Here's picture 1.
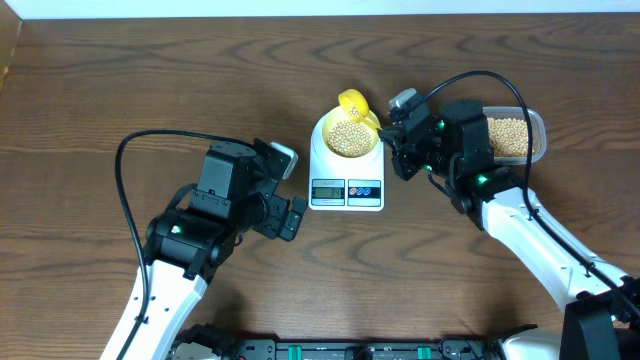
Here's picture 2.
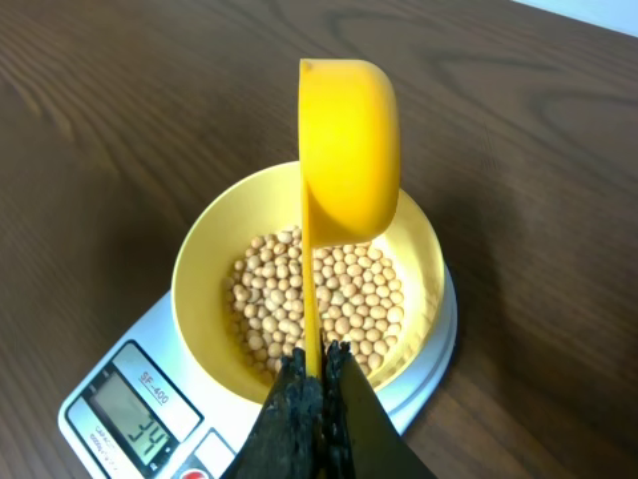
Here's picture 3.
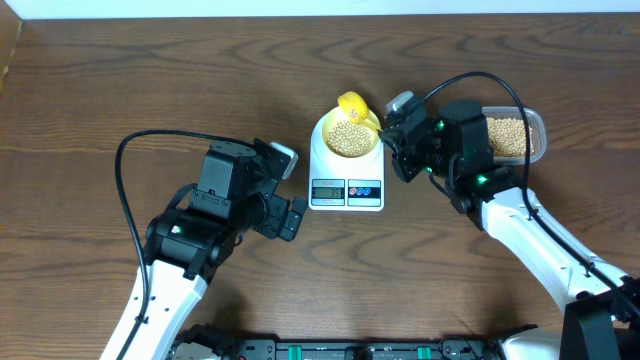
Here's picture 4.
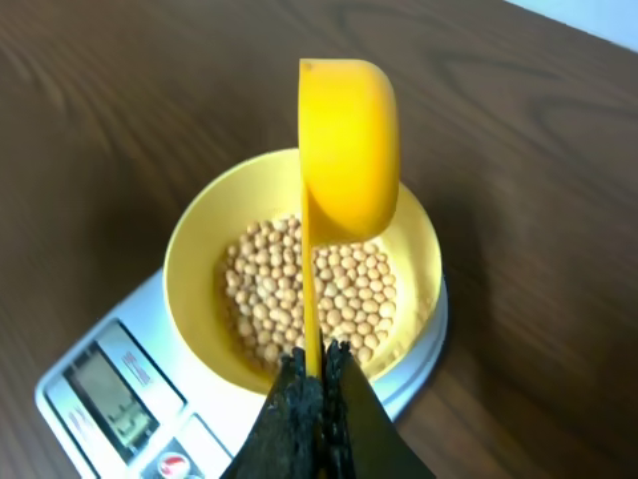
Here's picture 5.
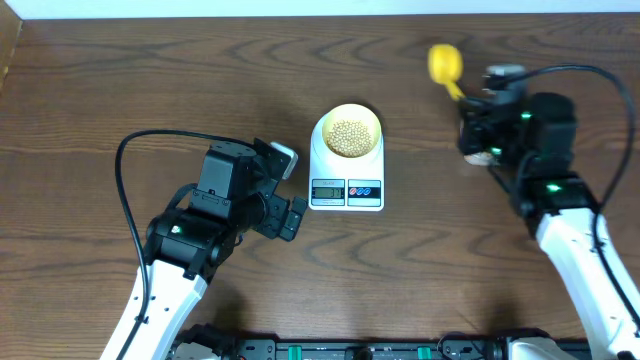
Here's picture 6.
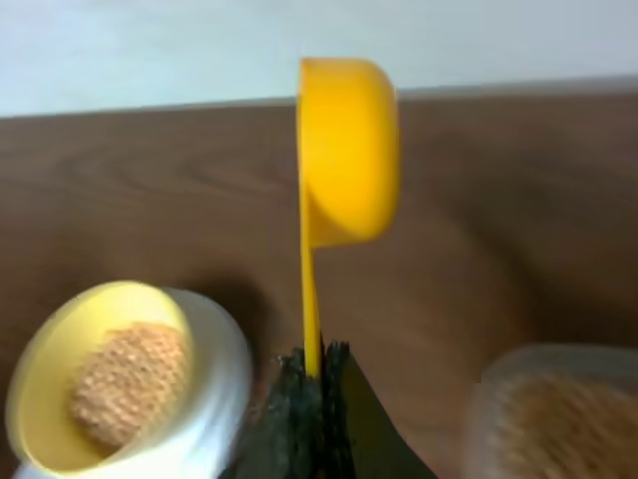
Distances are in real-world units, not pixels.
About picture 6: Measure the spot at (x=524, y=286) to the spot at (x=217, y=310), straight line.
About 22.8 centimeters, straight-line.
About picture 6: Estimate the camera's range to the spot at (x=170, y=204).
Looks like 45.4 centimeters.
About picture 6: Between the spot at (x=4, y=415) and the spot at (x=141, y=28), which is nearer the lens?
I'd say the spot at (x=4, y=415).
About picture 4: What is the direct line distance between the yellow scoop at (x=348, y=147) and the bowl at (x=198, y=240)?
Roughly 11.2 centimeters in a straight line.
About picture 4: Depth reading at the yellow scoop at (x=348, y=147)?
12.1 centimeters.
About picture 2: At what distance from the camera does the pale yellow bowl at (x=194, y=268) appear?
Depth: 20.5 centimeters.
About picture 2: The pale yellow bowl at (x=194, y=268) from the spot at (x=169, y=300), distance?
~6.5 centimeters
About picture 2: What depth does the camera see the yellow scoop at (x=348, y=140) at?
It's roughly 12.1 centimeters from the lens.
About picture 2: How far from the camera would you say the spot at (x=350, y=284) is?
22.2 centimeters.
